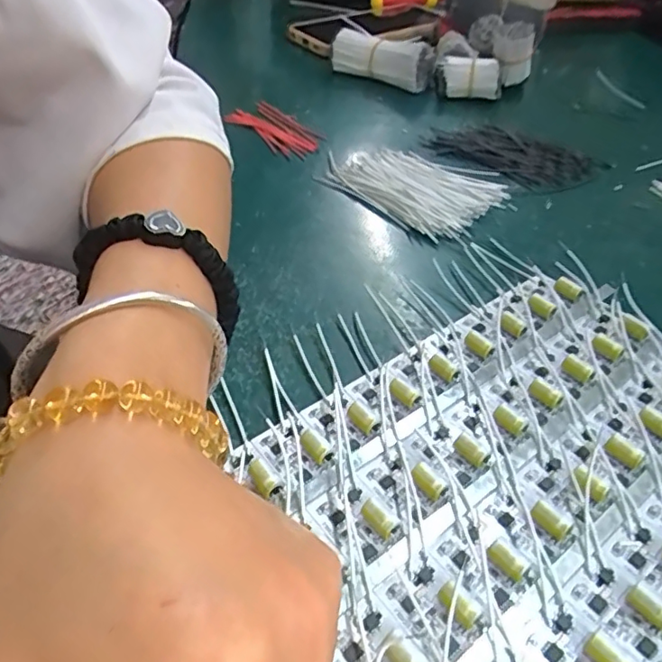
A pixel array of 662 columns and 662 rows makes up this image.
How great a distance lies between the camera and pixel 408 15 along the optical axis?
707mm

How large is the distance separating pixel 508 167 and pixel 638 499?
10.48 inches

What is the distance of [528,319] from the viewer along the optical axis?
0.262m

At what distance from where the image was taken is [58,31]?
214mm

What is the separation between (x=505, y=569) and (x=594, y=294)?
161mm

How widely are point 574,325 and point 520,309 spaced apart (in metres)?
0.027

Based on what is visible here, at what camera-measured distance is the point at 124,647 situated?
0.095 meters

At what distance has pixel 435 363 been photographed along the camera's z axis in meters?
0.239

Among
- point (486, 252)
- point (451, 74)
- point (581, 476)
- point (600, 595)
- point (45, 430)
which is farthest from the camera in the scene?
point (451, 74)

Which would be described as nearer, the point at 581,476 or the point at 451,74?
the point at 581,476

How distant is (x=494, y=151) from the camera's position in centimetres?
41.9

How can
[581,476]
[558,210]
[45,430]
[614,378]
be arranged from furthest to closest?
1. [558,210]
2. [614,378]
3. [581,476]
4. [45,430]

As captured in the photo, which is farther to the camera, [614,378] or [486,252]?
[486,252]

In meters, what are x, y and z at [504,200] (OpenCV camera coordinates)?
(0.112, -0.084, 0.363)

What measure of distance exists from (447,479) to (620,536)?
0.194 ft

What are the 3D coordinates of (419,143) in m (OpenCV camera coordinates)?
(0.068, -0.143, 0.430)

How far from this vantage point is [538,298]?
275 mm

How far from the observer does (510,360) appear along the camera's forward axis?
0.249m

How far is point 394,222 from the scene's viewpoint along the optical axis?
13.28 inches

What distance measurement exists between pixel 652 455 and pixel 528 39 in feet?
1.431

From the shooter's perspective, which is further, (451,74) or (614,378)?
(451,74)

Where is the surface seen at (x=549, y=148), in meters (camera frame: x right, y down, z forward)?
(0.156, -0.130, 0.401)
